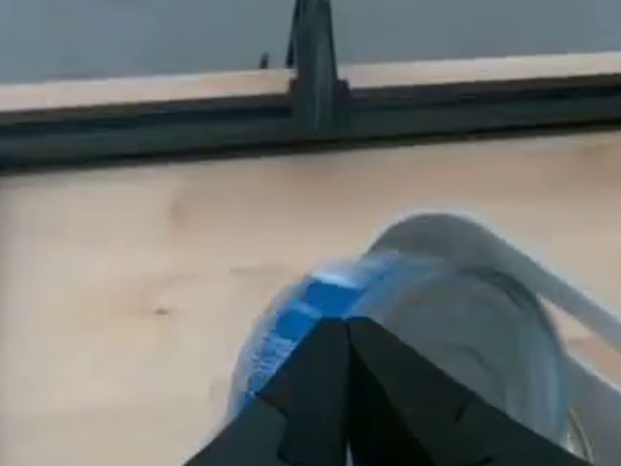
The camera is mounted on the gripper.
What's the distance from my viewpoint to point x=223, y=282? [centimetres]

Around 24.9 centimetres

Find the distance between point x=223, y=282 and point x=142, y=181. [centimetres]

Around 5.6 centimetres

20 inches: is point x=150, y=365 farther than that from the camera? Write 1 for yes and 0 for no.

0

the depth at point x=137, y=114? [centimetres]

Around 25.5 centimetres

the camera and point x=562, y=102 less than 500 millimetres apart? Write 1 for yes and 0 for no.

1

